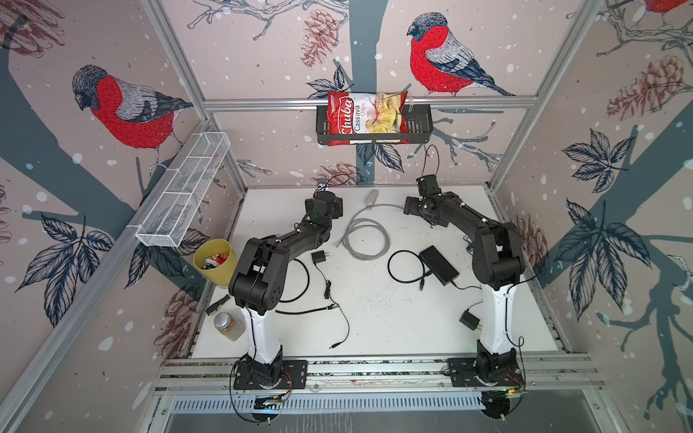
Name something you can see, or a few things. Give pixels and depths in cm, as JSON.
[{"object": "grey coiled ethernet cable", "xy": [352, 223], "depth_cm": 108.3}, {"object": "black coiled short cable", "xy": [421, 280], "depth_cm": 93.0}, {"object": "grey USB adapter", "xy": [372, 198], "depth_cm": 114.9}]
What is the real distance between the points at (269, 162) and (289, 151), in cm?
12.5
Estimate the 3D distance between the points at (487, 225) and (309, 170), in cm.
83.0
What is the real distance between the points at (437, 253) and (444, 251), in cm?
3.4
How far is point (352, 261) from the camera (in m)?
0.991
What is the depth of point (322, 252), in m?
0.993
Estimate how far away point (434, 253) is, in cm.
98.1
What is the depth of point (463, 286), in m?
0.917
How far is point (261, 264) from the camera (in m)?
0.568
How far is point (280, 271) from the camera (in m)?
0.524
